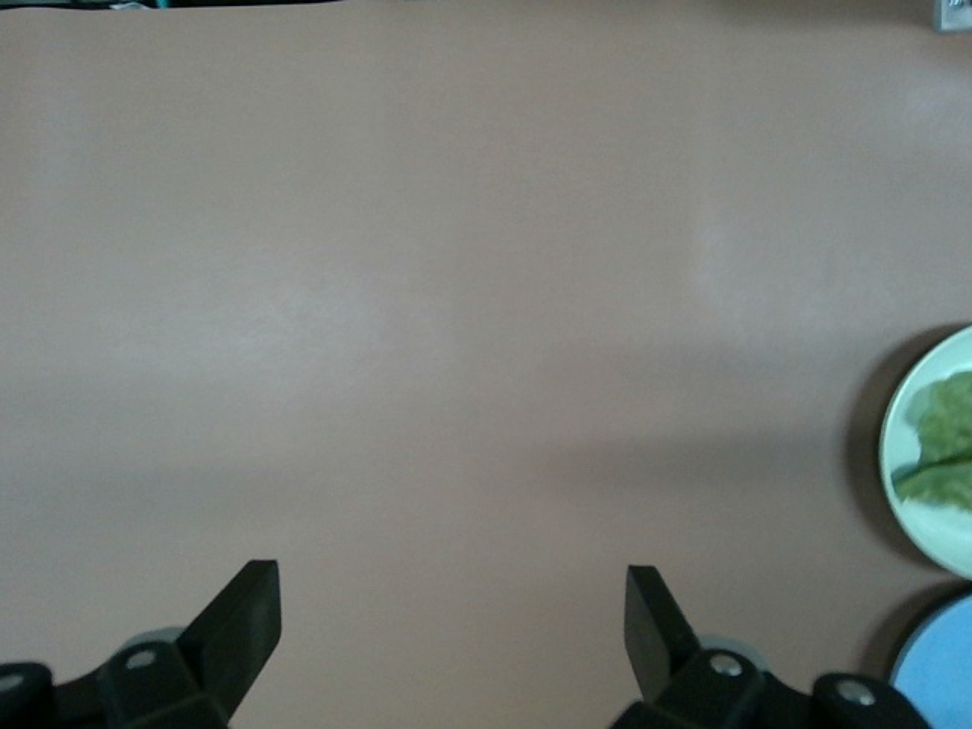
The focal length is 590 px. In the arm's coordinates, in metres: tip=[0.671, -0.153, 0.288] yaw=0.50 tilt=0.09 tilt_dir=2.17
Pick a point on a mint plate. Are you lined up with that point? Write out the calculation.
Mint plate: pixel (930, 362)
Spot straight below the gripper: (482, 450)
Offset right in the picture ≈ 0.337 m
Offset up in the picture ≈ 0.063 m
Picture right, in the arm's axes = (cos(yaw), sin(yaw)) = (cos(0.50), sin(0.50)) = (0.878, 0.479)
Picture up, in the arm's axes = (-sin(yaw), cos(yaw)) = (-0.479, 0.878)
Move = offset right * picture right + offset up * picture up = 0.337 * (0.878, 0.479) + 0.063 * (-0.479, 0.878) = (0.266, 0.217) m
Goal = tip + move = (0.671, -0.153) + (0.266, 0.217) = (0.937, 0.064) m
Length of the move = sqrt(0.266^2 + 0.217^2) = 0.343 m
Lined up (within 0.02 m)? 0.343 >= 0.02, so no
